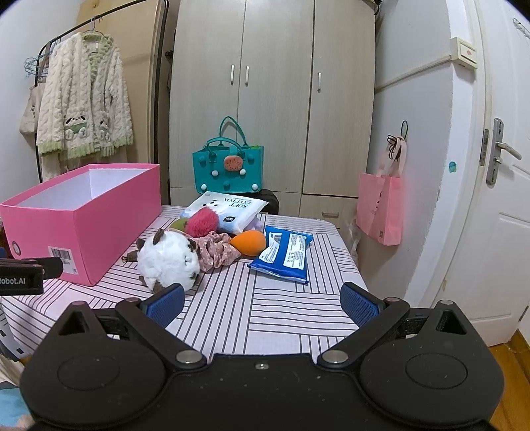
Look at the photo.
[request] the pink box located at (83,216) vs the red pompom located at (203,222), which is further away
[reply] The red pompom.
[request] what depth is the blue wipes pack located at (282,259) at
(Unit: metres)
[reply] ~0.359 m.
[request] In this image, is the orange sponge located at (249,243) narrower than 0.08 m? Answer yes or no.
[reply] Yes.
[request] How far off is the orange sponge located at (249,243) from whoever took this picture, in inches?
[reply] ~14.6 in.
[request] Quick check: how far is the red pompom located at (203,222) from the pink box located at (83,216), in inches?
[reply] ~7.0 in.
